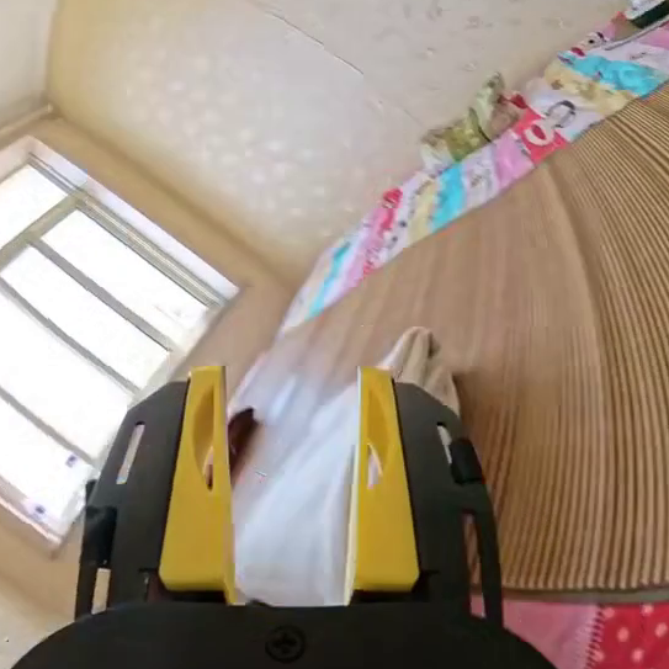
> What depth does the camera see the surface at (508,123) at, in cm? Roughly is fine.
127cm
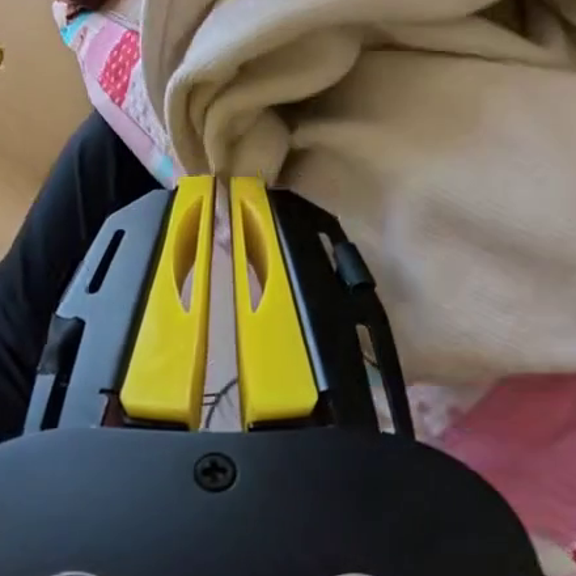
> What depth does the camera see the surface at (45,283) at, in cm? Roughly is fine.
56cm
